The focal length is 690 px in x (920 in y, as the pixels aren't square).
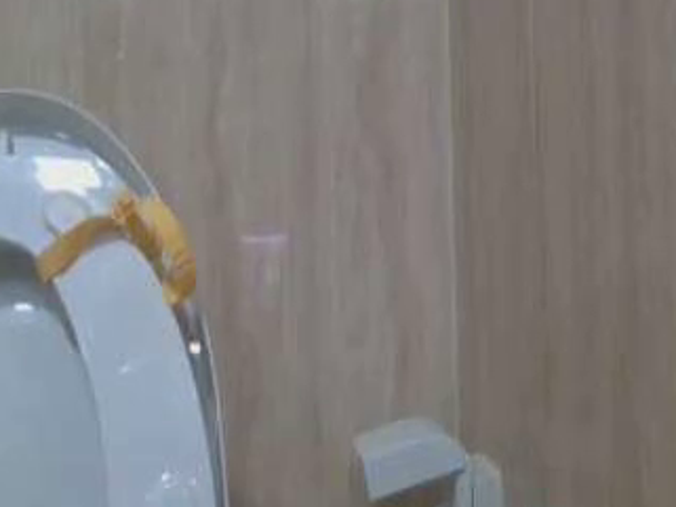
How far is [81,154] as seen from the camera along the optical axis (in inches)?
23.41

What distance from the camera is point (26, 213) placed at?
56.4 centimetres

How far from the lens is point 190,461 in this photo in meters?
0.511

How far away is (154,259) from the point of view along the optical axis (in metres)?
0.557

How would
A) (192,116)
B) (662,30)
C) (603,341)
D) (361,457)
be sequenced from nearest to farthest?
1. (662,30)
2. (603,341)
3. (361,457)
4. (192,116)

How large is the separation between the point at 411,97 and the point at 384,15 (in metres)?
0.085

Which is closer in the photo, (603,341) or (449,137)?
(603,341)

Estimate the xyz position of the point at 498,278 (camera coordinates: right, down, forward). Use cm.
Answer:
(17.5, 2.1, 75.4)

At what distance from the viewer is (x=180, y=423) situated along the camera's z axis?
51.9 cm

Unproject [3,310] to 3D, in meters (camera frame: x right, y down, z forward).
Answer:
(-0.285, 0.036, 0.579)

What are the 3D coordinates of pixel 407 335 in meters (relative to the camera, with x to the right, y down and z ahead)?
(0.090, 0.080, 0.891)

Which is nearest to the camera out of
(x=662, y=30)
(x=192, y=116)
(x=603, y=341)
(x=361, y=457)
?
(x=662, y=30)

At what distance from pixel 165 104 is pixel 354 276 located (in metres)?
0.285

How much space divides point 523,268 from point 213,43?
0.436 metres

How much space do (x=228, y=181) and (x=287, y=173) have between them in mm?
74

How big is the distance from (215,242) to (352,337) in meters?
0.195

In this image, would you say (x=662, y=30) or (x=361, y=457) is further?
(x=361, y=457)

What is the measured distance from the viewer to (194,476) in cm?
50.8

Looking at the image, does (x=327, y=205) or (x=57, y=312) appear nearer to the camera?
(x=57, y=312)

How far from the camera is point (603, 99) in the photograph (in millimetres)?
546

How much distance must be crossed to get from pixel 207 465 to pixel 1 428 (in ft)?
0.622

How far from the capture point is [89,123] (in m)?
0.595

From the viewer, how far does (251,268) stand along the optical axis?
86.9cm
